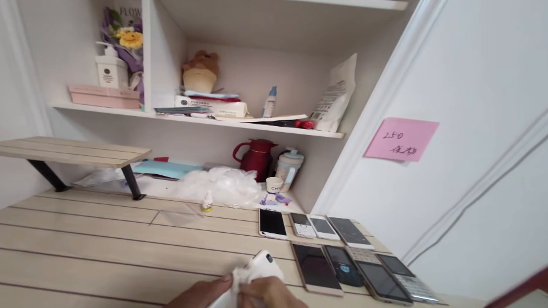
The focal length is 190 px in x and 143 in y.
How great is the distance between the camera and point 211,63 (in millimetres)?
682

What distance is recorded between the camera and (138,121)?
878 millimetres

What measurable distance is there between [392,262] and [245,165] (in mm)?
584

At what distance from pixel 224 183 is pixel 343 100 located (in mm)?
487

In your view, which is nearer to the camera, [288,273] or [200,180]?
[288,273]

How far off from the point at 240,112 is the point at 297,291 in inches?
26.42

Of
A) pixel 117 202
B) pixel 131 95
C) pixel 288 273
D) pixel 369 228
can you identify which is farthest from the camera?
pixel 369 228

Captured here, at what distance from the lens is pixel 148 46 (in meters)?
0.42

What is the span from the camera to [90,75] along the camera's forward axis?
536mm

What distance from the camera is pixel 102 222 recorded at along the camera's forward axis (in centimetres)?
36.9

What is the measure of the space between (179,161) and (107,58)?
0.59 m

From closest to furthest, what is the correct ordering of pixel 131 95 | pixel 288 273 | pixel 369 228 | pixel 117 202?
pixel 288 273
pixel 117 202
pixel 131 95
pixel 369 228

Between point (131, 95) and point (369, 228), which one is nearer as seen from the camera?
point (131, 95)

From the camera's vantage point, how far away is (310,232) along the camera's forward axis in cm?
52.5

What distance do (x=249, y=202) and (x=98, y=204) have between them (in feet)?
1.54

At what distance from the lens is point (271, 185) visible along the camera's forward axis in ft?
2.52

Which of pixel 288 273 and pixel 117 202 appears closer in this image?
pixel 288 273

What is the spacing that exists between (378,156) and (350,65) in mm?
318

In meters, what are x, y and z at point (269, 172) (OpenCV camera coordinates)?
(-0.023, 0.115, 0.875)

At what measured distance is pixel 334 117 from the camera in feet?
1.93

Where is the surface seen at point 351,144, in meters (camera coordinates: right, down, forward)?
(0.197, -0.032, 0.578)

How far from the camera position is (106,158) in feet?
1.11

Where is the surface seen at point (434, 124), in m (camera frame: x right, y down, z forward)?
(0.391, -0.095, 0.611)
